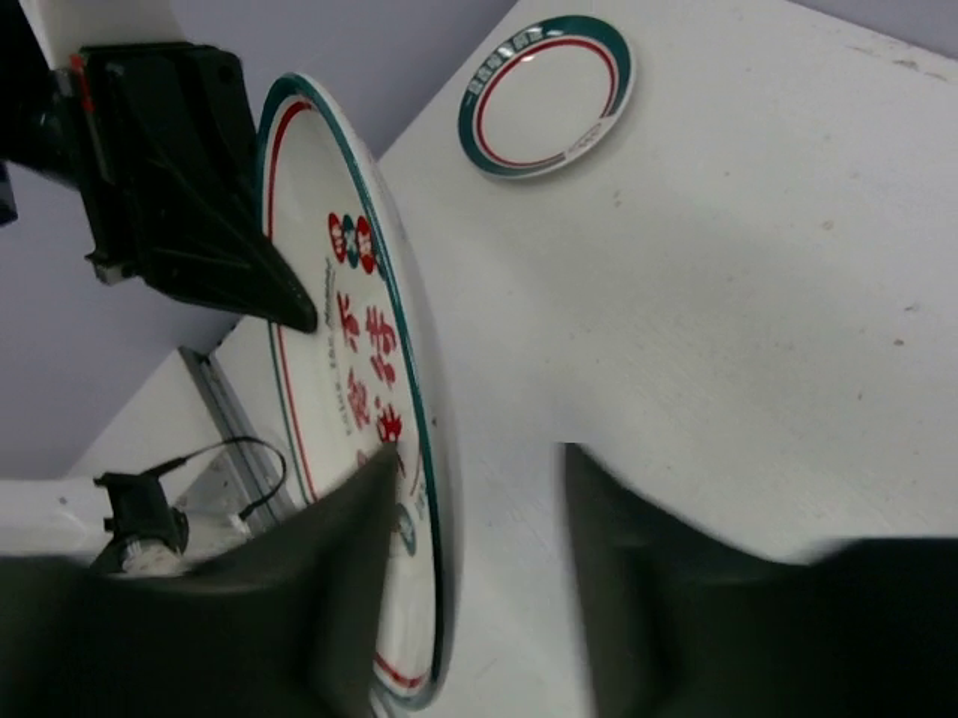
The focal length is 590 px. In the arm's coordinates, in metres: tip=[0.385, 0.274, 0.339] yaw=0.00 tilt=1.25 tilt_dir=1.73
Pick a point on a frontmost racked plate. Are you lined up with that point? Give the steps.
Frontmost racked plate: at (324, 380)
Spot straight below the gripper: (478, 455)
Offset right in the picture ≈ -0.103 m
Offset up in the picture ≈ 0.055 m
Picture right, in the arm's axes = (cos(yaw), sin(yaw)) = (cos(0.00), sin(0.00)) = (1.000, 0.000)
Picture up, in the arm's axes = (-sin(yaw), cos(yaw)) = (0.000, 1.000)
Move = offset right · picture right + offset up · picture up = -0.103 · (1.000, 0.000) + 0.055 · (0.000, 1.000) = (-0.103, 0.055) m
Goal = tip + move = (0.385, 0.274) + (-0.103, 0.055) = (0.282, 0.329) m
Length of the move = √((-0.103)² + 0.055²) = 0.117 m
Lined up (within 0.02 m)? 0.117 ≥ 0.02, so no
